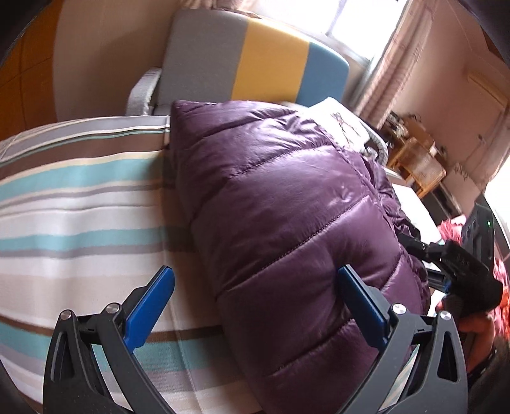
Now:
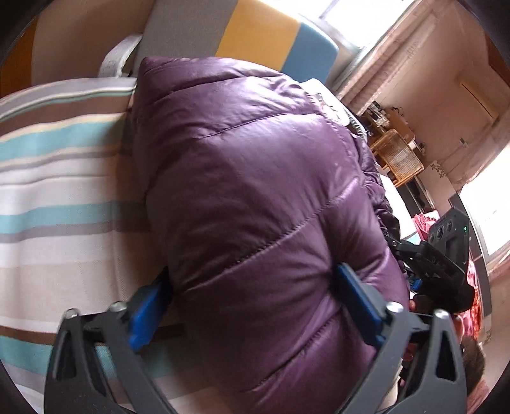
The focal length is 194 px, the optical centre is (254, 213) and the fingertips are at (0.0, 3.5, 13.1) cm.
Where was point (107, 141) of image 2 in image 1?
[150, 176]
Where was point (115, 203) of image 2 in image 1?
[163, 228]
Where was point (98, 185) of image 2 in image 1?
[146, 213]
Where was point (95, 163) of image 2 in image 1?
[141, 195]
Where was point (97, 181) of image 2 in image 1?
[145, 209]
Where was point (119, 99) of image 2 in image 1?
[154, 136]
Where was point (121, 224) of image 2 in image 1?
[170, 245]
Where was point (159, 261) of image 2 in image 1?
[203, 274]
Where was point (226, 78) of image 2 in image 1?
[247, 121]
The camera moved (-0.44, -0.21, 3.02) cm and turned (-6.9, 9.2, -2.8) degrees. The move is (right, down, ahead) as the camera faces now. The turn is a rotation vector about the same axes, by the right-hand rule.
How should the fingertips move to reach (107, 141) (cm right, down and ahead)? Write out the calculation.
In image 1: (150, 176)
Lens distortion: too large to triangulate
Depth ≈ 13.4 cm
Right of the camera ≈ -13.8 cm
Down from the camera ≈ -6.7 cm
Offset = (right, down, depth) − fingertips = (-13.8, -6.7, 13.4) − (0.0, 3.5, 13.1) = (-13.8, -10.2, 0.3) cm
Is that point where the fingertips would close? no
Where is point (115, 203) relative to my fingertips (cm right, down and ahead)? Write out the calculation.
In image 1: (163, 228)
Lens distortion: too large to triangulate
Depth ≈ 11.5 cm
Right of the camera ≈ -10.1 cm
Down from the camera ≈ -0.7 cm
Offset = (right, down, depth) − fingertips = (-10.1, -0.7, 11.5) − (0.0, 3.5, 13.1) = (-10.1, -4.2, -1.6) cm
Is that point where the fingertips would close? no
